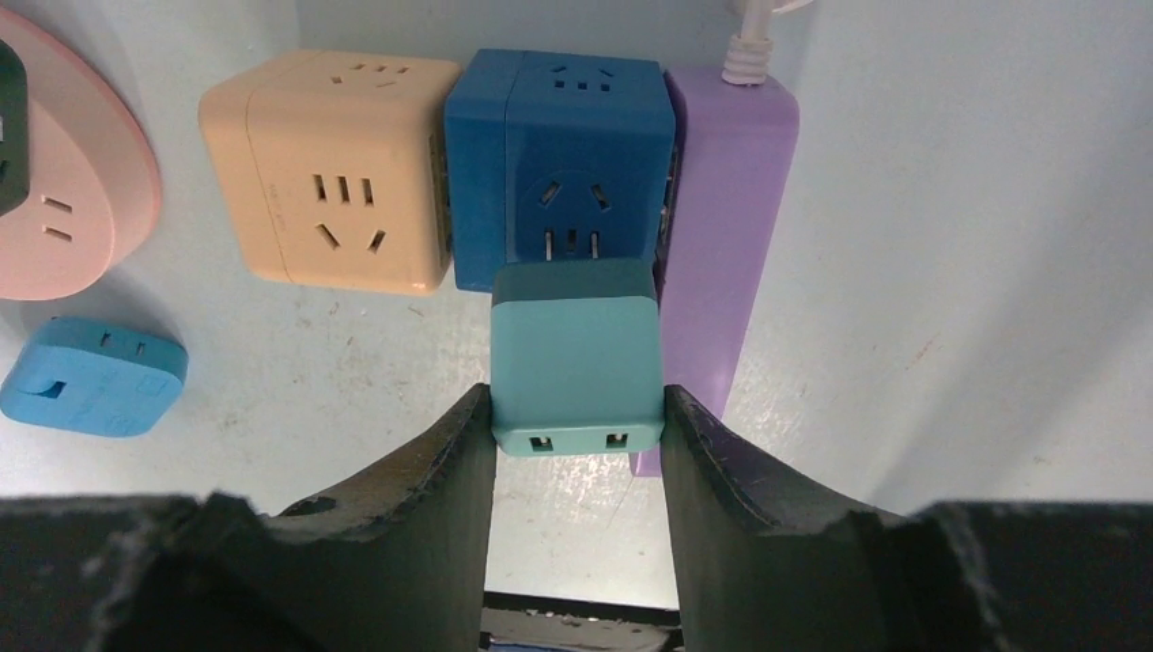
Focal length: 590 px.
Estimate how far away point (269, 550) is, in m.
0.043
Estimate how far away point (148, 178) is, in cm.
21.1
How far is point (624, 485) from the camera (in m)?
0.336
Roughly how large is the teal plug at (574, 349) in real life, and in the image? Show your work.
Physical size ≈ 4.9 cm
Endpoints: (570, 261), (580, 454)
Size in pixels = √((580 - 570)² + (454 - 261)²) = 193 px
